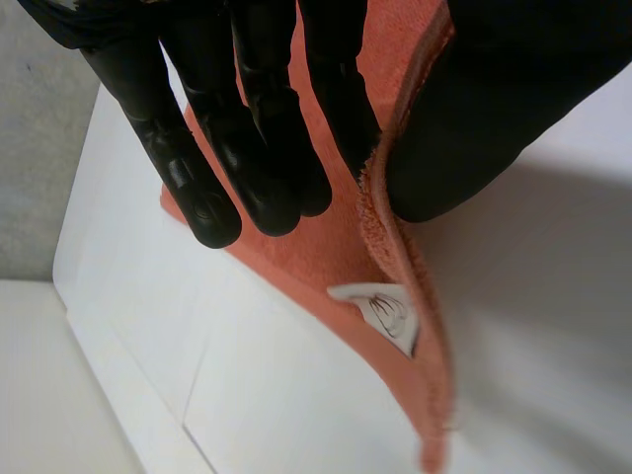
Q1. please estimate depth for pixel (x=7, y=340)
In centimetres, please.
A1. 50.3cm

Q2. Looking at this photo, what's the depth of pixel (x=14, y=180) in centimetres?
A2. 64.3cm

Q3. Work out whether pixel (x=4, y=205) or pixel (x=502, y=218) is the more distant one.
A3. pixel (x=4, y=205)

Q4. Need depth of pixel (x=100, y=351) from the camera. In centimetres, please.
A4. 48.4cm

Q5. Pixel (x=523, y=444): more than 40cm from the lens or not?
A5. no

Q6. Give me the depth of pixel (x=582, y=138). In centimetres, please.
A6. 17.0cm

